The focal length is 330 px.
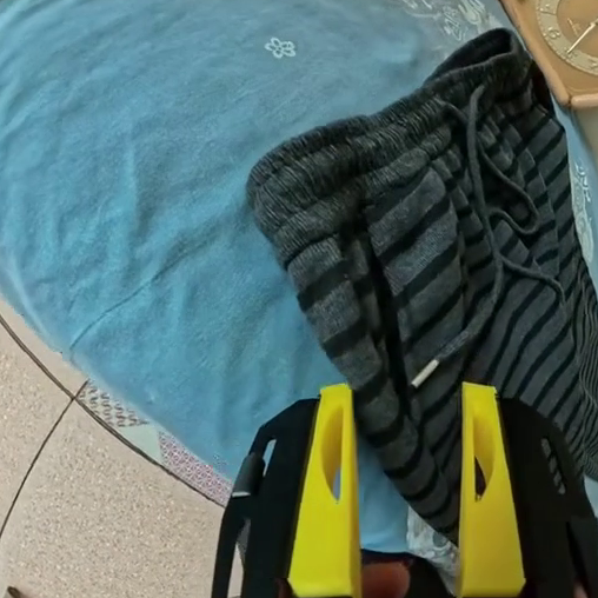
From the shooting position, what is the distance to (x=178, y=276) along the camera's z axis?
0.632 feet

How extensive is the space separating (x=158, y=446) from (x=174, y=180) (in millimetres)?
830

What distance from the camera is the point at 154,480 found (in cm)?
79.3

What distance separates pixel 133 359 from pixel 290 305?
0.321 feet

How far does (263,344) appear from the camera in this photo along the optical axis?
0.20 m

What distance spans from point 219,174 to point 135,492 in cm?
88.3

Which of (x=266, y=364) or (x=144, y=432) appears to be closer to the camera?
(x=266, y=364)

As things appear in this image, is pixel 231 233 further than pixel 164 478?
No

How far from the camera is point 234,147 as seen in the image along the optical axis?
0.22 meters

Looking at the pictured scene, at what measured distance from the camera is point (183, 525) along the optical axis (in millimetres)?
782

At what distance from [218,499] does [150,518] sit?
0.21 meters

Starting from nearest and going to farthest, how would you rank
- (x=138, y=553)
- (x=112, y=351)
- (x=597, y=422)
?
(x=112, y=351) → (x=597, y=422) → (x=138, y=553)

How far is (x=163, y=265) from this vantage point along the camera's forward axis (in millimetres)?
191

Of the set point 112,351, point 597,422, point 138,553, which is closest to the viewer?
point 112,351

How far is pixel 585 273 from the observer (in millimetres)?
497

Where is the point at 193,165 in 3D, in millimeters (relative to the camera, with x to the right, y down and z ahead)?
(-68, -83, 204)

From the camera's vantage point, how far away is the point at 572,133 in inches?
24.28

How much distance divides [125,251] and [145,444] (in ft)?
2.65

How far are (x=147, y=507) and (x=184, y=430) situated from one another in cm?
80.7

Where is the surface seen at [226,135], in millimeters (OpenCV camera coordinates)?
(-52, -107, 214)

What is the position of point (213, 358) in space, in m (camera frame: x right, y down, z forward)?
(-0.050, 0.032, 0.192)

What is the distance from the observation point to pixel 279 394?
19.6 centimetres

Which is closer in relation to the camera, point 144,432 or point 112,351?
point 112,351
